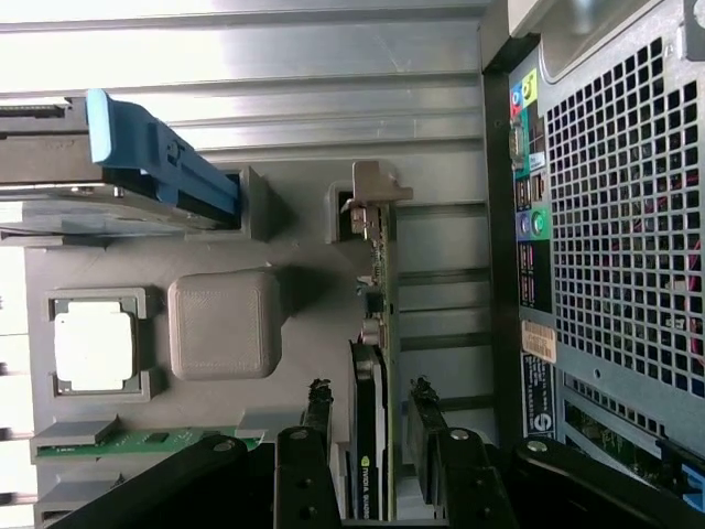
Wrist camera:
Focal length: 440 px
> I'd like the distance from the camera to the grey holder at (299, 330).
10.2 in
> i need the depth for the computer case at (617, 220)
6.3 in
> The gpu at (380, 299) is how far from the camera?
7.3 in
